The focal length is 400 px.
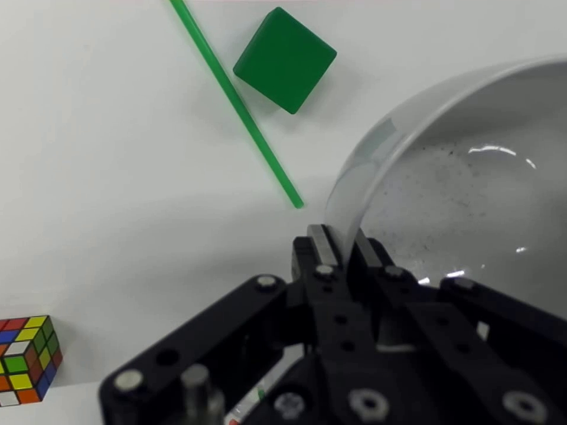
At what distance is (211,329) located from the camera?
9.8cm

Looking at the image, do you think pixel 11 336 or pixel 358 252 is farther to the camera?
pixel 11 336

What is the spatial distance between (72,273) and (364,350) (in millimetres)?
334

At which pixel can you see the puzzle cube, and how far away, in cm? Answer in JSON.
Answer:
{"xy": [10, 361], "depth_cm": 31.3}

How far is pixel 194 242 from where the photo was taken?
35.7 cm

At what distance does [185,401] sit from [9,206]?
1.034 feet

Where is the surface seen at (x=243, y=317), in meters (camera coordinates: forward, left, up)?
(0.104, 0.010, -0.027)

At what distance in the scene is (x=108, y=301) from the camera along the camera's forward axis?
1.199ft

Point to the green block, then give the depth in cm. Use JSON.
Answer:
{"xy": [284, 61], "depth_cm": 26.8}

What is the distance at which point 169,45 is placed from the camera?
29.6 centimetres

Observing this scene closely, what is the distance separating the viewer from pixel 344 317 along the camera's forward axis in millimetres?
101

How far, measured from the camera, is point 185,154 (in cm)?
32.7

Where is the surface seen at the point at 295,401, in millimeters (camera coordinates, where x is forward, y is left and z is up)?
(79, -2, -37)

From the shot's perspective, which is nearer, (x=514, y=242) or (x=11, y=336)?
(x=514, y=242)

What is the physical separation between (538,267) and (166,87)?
10.58 inches

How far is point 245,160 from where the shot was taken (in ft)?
1.106

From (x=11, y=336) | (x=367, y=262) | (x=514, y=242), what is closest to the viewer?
(x=367, y=262)

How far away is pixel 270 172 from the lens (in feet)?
1.129

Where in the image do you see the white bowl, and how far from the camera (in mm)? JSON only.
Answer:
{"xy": [509, 183], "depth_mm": 219}

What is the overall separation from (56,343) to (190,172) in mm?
212
